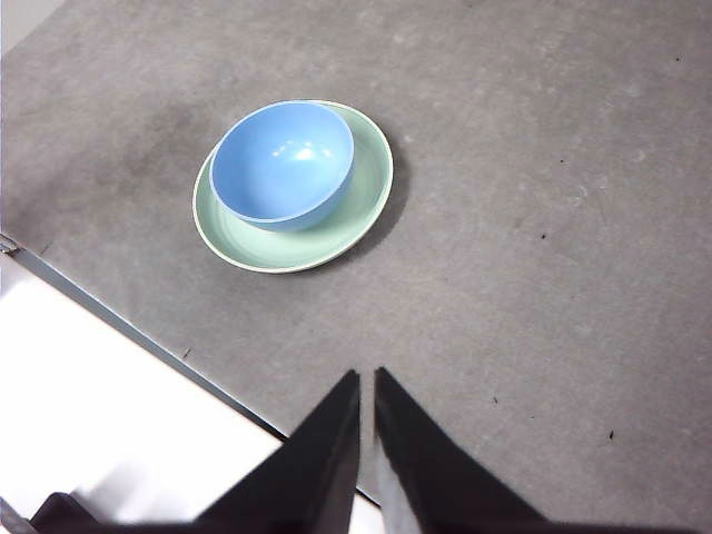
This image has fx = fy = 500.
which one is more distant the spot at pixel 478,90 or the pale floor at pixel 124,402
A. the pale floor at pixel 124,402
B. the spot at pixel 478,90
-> B.
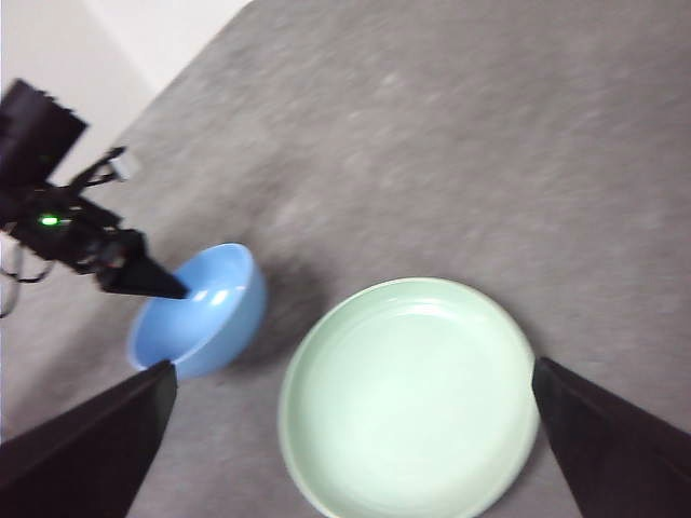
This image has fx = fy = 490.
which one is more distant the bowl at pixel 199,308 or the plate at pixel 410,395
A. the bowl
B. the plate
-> A.
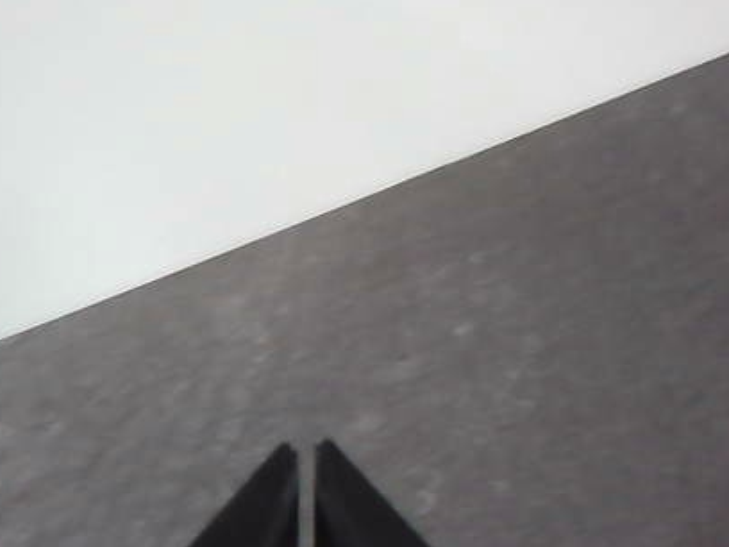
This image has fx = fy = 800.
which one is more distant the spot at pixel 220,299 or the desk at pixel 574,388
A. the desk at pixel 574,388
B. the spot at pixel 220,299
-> B.
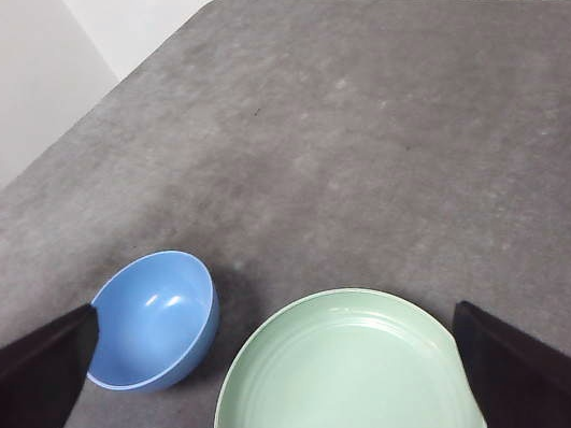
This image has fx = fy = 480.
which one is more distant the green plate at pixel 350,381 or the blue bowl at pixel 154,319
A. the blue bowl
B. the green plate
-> A.
